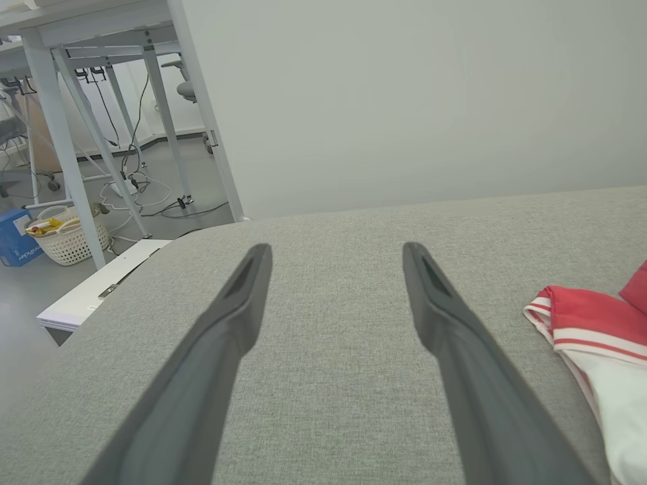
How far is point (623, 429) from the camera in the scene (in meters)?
0.172

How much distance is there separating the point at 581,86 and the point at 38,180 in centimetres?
307.5

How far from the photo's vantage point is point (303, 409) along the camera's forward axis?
0.767 ft

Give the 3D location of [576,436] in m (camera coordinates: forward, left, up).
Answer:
(0.188, -0.148, -0.114)

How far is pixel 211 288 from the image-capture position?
0.369 meters

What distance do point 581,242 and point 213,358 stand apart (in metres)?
0.384

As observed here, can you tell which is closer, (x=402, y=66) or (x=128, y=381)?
(x=128, y=381)

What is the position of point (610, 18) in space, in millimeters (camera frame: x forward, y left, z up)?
(496, -468, 364)

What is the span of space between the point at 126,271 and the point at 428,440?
0.836m

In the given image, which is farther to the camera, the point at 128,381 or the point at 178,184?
the point at 178,184

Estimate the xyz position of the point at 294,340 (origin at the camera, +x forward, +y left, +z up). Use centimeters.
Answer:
(28.3, 2.4, -8.3)

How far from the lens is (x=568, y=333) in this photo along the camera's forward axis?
227 mm

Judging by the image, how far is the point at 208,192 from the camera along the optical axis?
1.800 metres

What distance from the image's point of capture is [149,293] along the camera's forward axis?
1.284 ft

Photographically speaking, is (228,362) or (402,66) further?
(402,66)

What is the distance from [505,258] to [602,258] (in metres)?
0.085

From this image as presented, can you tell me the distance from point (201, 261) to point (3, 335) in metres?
1.101

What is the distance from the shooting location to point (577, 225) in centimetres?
35.4

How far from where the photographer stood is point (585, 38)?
1.699 feet

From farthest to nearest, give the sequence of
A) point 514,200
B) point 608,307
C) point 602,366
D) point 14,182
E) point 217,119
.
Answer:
1. point 14,182
2. point 217,119
3. point 514,200
4. point 608,307
5. point 602,366

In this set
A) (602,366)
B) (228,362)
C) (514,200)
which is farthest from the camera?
(514,200)

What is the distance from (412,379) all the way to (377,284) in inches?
4.08

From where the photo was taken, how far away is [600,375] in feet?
0.633
